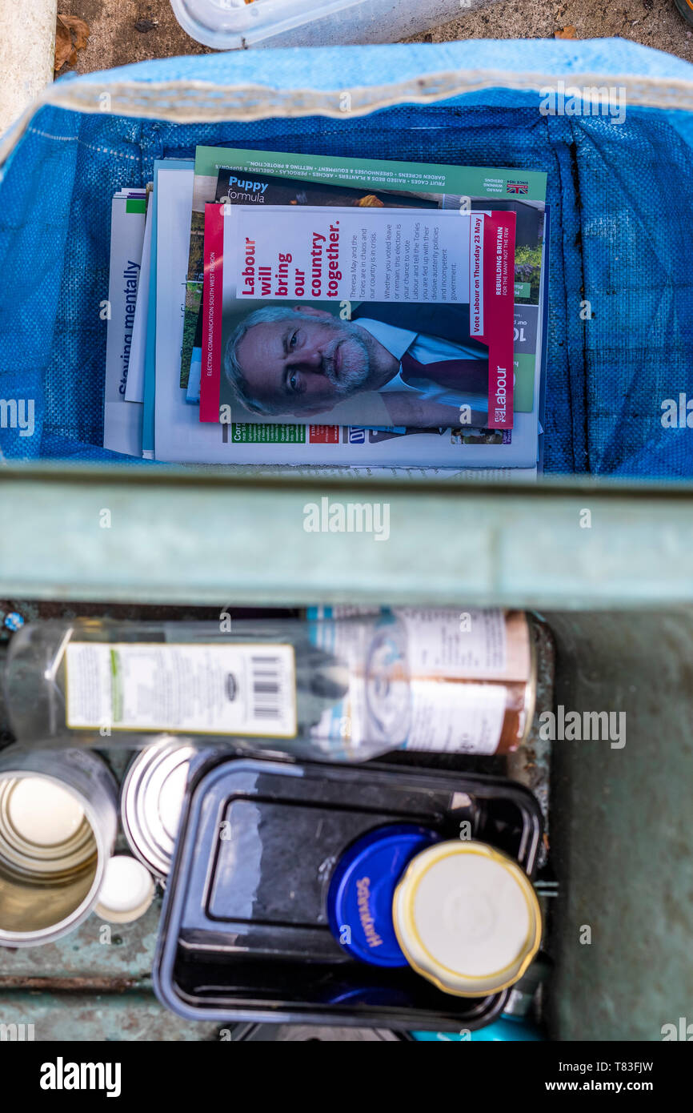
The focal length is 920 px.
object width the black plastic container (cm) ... 14.1
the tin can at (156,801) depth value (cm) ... 46.4
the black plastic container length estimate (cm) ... 20.4
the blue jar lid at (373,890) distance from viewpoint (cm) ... 44.4
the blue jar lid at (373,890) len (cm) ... 6.7
